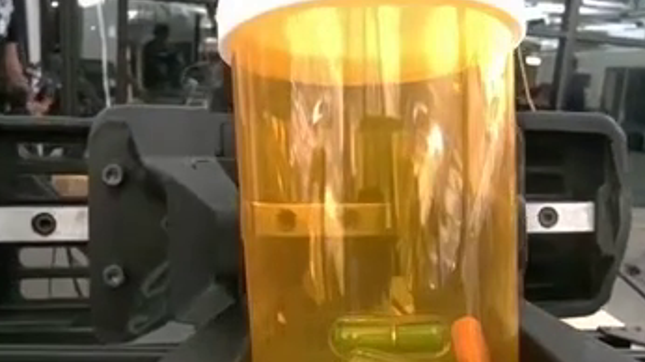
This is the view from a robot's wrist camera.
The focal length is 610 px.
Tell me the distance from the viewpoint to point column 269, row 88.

About 86mm.

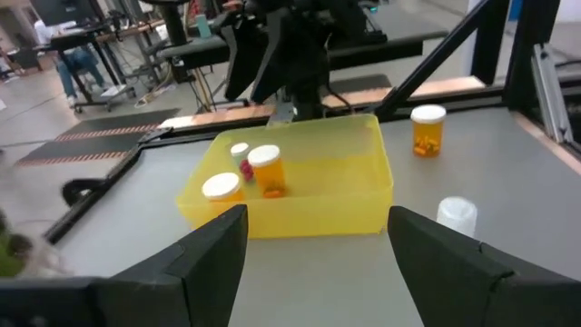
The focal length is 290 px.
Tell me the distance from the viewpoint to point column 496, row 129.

About 458mm.

